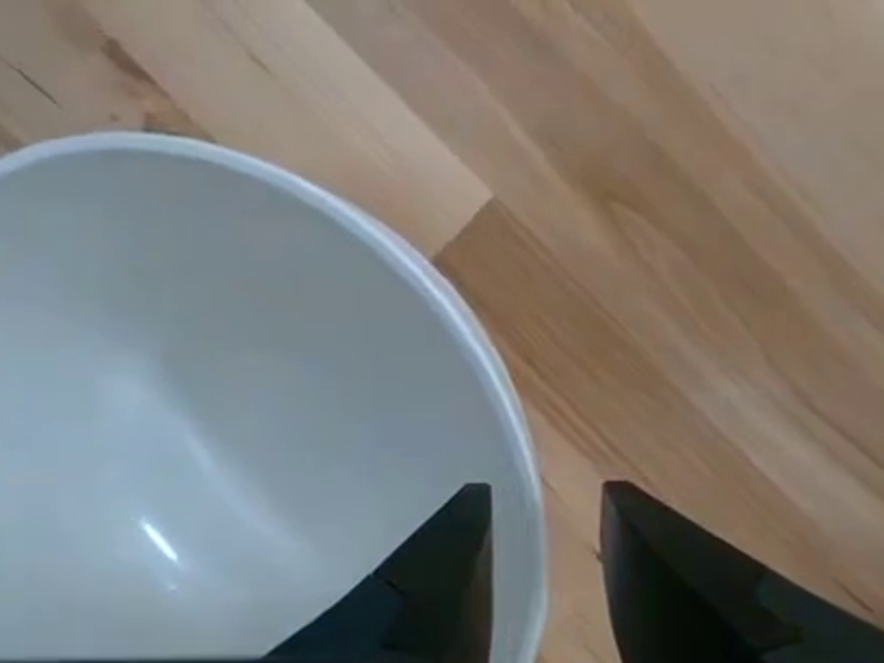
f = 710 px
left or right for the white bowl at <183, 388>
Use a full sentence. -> The white bowl at <183, 388> lies to the gripper's left.
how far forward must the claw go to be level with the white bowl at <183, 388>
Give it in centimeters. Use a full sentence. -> Looking down the gripper's axis, the fingertips are behind the white bowl at <183, 388> by 8.3 cm.
